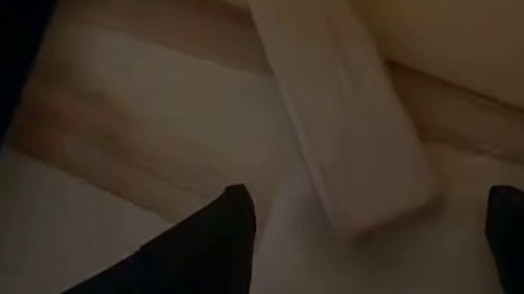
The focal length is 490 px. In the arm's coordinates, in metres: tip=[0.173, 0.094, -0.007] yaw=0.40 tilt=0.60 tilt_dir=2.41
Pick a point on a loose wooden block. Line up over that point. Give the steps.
Loose wooden block: at (343, 100)
Spot straight below the gripper: (377, 205)
Gap right in the image: about -0.006 m
Gap up in the image: about 0.023 m
Image right, in the arm's axes = (cos(yaw), sin(yaw)) = (cos(0.40), sin(0.40)) = (0.921, 0.389)
Image up, in the arm's axes = (-sin(yaw), cos(yaw)) = (-0.389, 0.921)
Move = gap right * image right + gap up * image up = -0.006 * (0.921, 0.389) + 0.023 * (-0.389, 0.921) = (-0.014, 0.019) m
Goal = tip + move = (0.173, 0.094) + (-0.014, 0.019) = (0.159, 0.113) m
Length of the move = sqrt((-0.014)^2 + 0.019^2) = 0.024 m
Lined up to begin with (within 0.02 m)? 0.024 >= 0.02, so no
